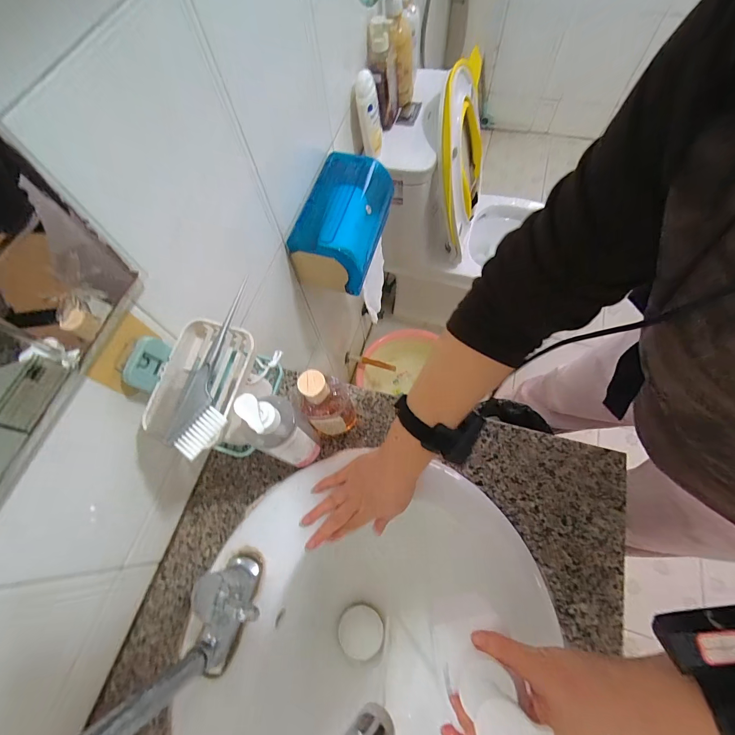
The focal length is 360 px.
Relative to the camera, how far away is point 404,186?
85.4cm

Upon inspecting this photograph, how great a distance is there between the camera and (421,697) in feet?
1.68

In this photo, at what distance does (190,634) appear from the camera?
1.485ft

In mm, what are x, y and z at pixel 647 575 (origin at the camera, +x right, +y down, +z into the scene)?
(862, 641, 1108)

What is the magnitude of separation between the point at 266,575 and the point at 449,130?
983mm

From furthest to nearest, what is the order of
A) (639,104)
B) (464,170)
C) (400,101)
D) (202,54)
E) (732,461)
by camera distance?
(464,170) > (400,101) > (202,54) > (732,461) > (639,104)

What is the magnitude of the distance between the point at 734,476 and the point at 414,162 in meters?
1.04

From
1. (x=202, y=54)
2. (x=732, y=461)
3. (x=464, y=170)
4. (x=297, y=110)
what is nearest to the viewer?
(x=732, y=461)

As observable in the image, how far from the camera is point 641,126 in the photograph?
22.8cm

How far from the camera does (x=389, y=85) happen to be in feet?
2.69

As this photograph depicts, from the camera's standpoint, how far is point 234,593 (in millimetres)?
402

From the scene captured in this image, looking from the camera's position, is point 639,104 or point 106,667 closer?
point 639,104

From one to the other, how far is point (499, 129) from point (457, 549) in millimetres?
2102

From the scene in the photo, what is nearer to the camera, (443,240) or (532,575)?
(532,575)

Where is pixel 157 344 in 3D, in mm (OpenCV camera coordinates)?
(-214, -23, 366)

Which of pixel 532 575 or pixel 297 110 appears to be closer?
pixel 532 575

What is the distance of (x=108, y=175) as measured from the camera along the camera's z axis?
1.481ft

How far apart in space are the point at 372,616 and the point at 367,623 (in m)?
0.01

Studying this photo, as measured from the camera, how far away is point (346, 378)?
126.5cm

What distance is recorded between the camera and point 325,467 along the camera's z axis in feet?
1.69

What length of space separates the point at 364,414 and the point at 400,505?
0.15 metres

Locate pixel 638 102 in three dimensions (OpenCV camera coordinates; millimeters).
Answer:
(164, -161, 218)

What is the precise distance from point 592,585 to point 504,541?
107mm
